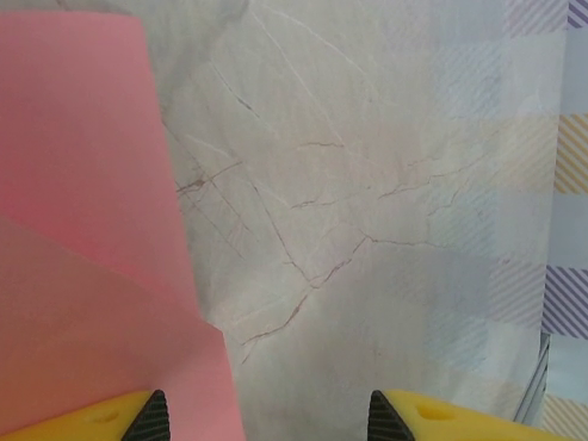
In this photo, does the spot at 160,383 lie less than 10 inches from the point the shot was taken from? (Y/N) Y
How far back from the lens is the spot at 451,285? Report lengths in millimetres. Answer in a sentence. Seen from the camera, the spot at 451,285 lies at a depth of 257 millimetres.
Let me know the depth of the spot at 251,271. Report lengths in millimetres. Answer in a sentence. Seen from the camera, the spot at 251,271 lies at a depth of 120 millimetres.
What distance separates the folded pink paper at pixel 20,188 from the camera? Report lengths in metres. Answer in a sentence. The depth of the folded pink paper at pixel 20,188 is 0.072 metres.
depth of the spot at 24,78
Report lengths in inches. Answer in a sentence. The spot at 24,78 sits 2.8 inches from the camera.
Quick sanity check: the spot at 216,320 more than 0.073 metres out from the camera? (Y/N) Y
